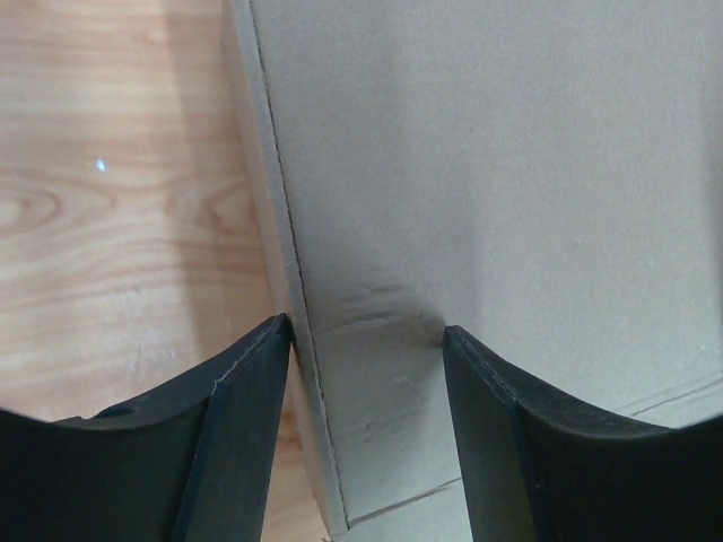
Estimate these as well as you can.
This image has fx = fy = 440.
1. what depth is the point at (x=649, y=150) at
About 172 millimeters
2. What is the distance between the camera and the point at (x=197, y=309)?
About 181 millimeters
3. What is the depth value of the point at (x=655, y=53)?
About 168 millimeters
